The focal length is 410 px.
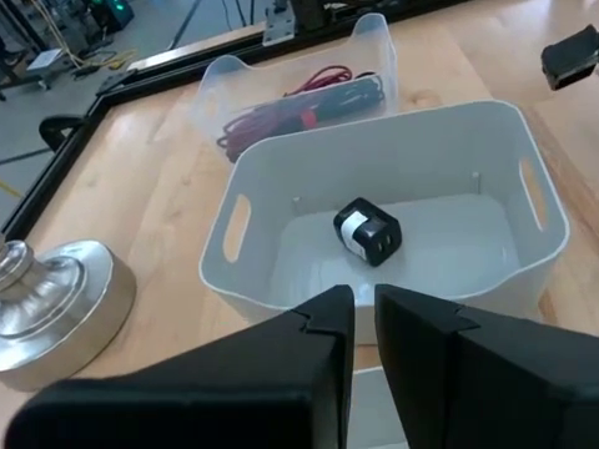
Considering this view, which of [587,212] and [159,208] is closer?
[587,212]

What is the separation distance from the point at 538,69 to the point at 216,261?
37.1cm

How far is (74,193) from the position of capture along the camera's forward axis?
507mm

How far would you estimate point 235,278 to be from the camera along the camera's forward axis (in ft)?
0.913

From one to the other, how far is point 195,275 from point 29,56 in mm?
4427

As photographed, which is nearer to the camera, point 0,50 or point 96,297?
point 96,297

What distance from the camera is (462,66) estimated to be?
43.9 centimetres

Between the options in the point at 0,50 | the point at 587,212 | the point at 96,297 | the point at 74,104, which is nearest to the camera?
the point at 587,212

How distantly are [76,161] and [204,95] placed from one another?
265mm

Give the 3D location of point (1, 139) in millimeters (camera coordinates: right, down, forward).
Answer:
(-2247, -646, 3161)

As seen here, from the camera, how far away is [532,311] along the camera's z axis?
0.230 meters

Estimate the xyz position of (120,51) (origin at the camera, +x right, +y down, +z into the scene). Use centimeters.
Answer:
(-151.7, -146.7, 351.1)

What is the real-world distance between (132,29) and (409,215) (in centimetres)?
432.5

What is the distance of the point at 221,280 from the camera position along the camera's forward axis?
0.261 metres

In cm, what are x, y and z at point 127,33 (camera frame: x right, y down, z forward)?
(-159.4, -178.4, 384.8)

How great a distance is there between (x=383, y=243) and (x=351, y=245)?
0.024 metres

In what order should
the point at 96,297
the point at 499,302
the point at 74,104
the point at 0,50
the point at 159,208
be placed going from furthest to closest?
1. the point at 0,50
2. the point at 74,104
3. the point at 159,208
4. the point at 96,297
5. the point at 499,302

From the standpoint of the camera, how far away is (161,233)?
0.398 meters

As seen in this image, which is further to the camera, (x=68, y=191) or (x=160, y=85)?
(x=160, y=85)

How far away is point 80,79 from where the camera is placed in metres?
3.554

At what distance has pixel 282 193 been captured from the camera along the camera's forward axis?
0.333 metres

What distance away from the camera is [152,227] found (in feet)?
1.341

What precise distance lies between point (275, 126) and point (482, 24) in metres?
0.316
